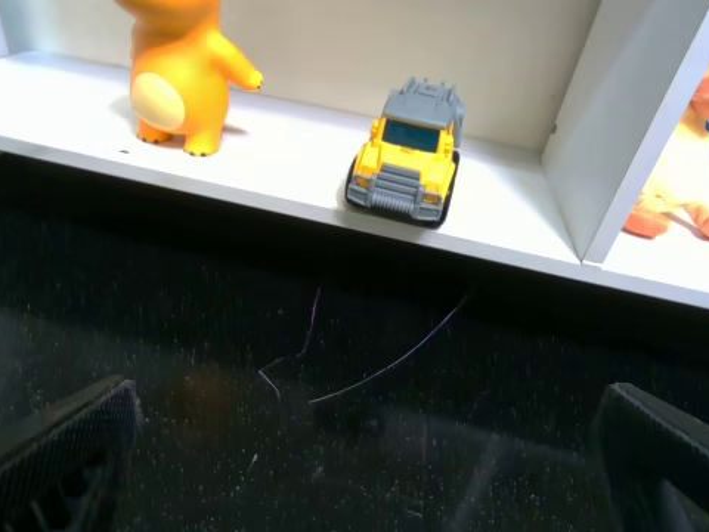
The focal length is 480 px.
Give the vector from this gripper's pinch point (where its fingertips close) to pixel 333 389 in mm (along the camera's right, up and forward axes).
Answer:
(-11, -43, 210)

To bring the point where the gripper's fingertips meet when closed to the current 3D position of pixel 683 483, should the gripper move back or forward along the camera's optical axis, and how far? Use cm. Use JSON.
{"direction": "back", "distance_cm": 2.4}

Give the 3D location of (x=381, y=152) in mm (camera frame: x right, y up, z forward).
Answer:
(15, 63, 268)

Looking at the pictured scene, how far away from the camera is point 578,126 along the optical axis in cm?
34.5

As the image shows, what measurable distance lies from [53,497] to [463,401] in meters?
0.28

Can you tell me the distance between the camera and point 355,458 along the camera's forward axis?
0.27m

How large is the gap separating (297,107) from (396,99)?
19.5 centimetres

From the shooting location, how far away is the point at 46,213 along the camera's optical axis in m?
0.42

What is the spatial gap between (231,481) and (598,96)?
325 millimetres

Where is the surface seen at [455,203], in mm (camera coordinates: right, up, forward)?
(68, 43, 328)

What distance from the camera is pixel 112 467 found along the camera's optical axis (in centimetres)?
9.1

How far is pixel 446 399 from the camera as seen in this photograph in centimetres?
31.5

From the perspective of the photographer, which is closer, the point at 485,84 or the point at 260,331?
the point at 260,331

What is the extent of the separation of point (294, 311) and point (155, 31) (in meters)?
0.21

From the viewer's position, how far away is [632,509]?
0.09 m

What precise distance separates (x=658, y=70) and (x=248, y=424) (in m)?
0.29

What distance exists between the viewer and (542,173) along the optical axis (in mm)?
398

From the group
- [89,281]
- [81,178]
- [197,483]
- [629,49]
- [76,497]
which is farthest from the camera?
[81,178]

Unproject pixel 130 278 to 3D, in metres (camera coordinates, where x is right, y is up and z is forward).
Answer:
(-0.174, -0.010, 0.364)

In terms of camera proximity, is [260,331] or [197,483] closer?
[197,483]

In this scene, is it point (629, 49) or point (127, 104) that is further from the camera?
point (127, 104)

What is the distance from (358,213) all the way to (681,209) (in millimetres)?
243

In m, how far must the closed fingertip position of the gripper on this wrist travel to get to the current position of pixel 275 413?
0.20

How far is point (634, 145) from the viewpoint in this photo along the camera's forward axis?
25.4 cm

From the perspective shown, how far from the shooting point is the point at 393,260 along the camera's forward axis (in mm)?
440

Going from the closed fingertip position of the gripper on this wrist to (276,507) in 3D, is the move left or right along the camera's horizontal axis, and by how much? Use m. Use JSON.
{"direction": "left", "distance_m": 0.036}

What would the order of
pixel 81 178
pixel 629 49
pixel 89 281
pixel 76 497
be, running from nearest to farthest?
pixel 76 497 → pixel 629 49 → pixel 89 281 → pixel 81 178
